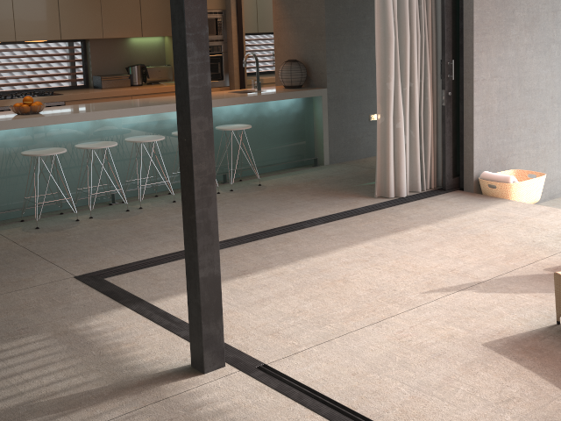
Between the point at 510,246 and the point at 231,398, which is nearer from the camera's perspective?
the point at 231,398

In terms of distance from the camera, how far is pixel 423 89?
737 cm

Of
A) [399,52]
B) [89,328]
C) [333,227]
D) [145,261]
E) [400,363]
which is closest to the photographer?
[400,363]

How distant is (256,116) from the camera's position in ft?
28.1

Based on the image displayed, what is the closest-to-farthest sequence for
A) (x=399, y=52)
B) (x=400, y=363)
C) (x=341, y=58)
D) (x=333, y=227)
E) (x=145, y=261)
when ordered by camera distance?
1. (x=400, y=363)
2. (x=145, y=261)
3. (x=333, y=227)
4. (x=399, y=52)
5. (x=341, y=58)

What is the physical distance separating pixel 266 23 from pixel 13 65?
345cm

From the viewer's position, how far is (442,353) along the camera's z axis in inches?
157

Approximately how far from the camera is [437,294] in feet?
15.8

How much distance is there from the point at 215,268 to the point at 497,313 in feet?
5.64

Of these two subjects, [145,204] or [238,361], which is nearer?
[238,361]

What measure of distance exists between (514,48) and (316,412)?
17.1ft

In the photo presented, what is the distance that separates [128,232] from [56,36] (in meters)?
3.78

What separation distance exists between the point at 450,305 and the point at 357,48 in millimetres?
5111

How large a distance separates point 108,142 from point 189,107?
388 cm

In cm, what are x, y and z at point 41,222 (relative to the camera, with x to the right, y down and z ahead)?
(-207, 9, 699)

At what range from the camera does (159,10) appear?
9.94 metres

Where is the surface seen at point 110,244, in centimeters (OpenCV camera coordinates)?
(-132, 25, 620)

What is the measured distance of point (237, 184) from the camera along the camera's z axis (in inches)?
323

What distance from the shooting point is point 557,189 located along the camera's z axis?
8313 mm

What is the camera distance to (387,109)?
7093 millimetres

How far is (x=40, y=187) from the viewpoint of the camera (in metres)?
7.26

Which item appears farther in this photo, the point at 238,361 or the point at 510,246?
the point at 510,246

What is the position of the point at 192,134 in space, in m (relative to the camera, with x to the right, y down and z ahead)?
(-0.40, -0.35, 3.59)
